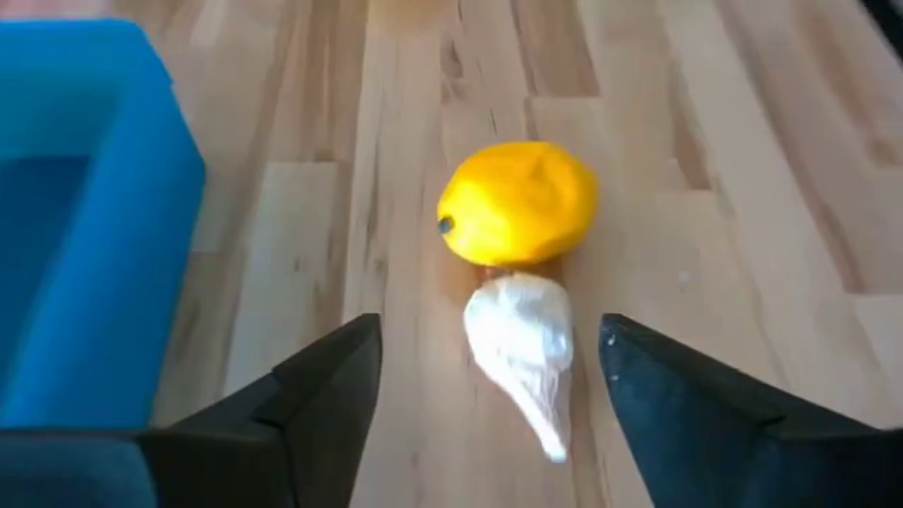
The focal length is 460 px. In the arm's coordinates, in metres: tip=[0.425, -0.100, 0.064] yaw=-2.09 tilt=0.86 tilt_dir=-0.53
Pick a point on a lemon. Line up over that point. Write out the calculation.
Lemon: at (515, 202)
Going straight down, the gripper lands at: (480, 402)
Gap right in the image ≈ 0.012 m
Gap up in the image ≈ 0.058 m
Image right, in the arm's axes = (cos(yaw), sin(yaw)) = (cos(-2.09), sin(-2.09)) = (-0.496, -0.868)
Image up, in the arm's axes = (-sin(yaw), cos(yaw)) = (0.868, -0.496)
Move = gap right × image right + gap up × image up = 0.012 × (-0.496, -0.868) + 0.058 × (0.868, -0.496) = (0.044, -0.039) m
Target = tip + move = (0.425, -0.100) + (0.044, -0.039) = (0.469, -0.139) m
Length of the move = √(0.044² + (-0.039)²) = 0.059 m
Lined up before the move (within 0.02 m)? 0.059 ≥ 0.02, so no
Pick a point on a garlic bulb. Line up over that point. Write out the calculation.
Garlic bulb: at (522, 346)
Going straight down, the gripper lands at: (480, 402)
Gap right in the image ≈ 0.014 m
Gap up in the image ≈ 0.015 m
Image right, in the arm's axes = (cos(yaw), sin(yaw)) = (cos(-2.09), sin(-2.09)) = (-0.496, -0.868)
Image up, in the arm's axes = (-sin(yaw), cos(yaw)) = (0.868, -0.496)
Move = gap right × image right + gap up × image up = 0.014 × (-0.496, -0.868) + 0.015 × (0.868, -0.496) = (0.006, -0.020) m
Target = tip + move = (0.425, -0.100) + (0.006, -0.020) = (0.431, -0.120) m
Length of the move = √(0.006² + (-0.020)²) = 0.021 m
Lined up before the move (within 0.02 m)? 0.021 ≥ 0.02, so no
